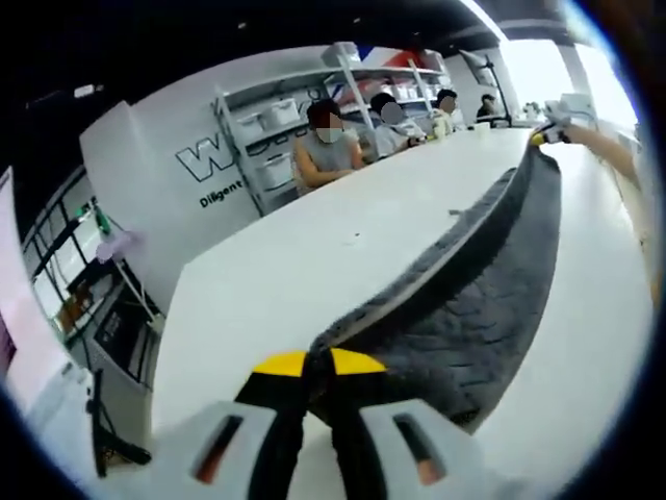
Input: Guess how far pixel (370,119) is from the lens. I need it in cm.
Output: 245.2 cm
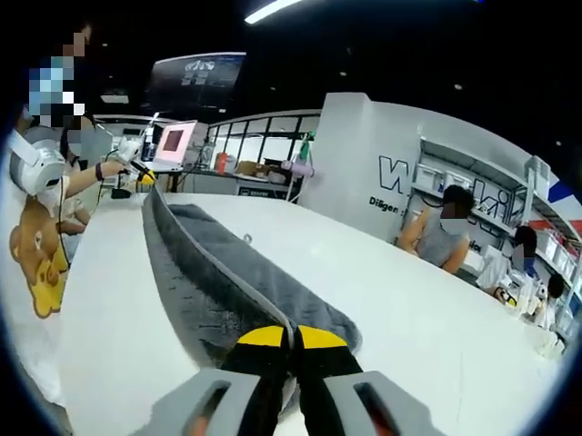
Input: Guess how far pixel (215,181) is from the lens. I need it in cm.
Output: 210.9 cm
